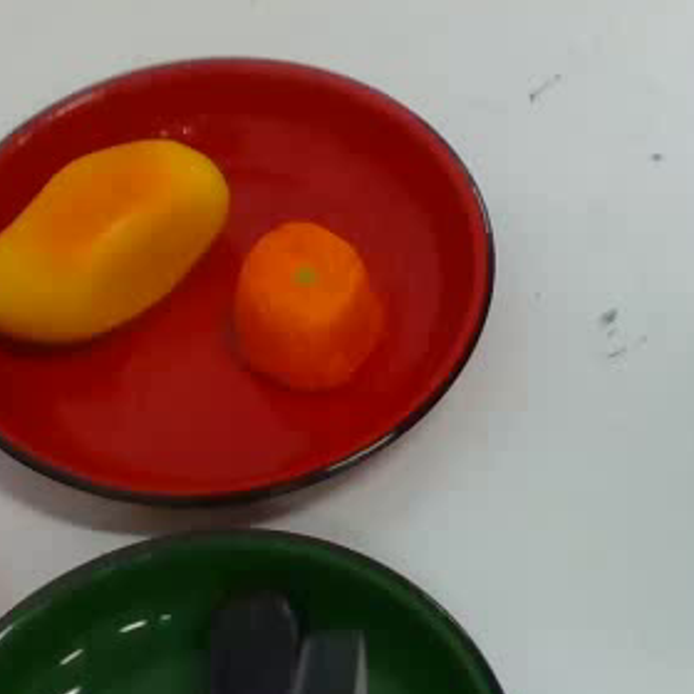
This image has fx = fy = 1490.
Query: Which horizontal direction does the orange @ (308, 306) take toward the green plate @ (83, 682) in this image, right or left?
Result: left
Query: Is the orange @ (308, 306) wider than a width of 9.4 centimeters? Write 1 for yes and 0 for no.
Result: 0
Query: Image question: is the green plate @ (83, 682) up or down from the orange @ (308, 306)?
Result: down
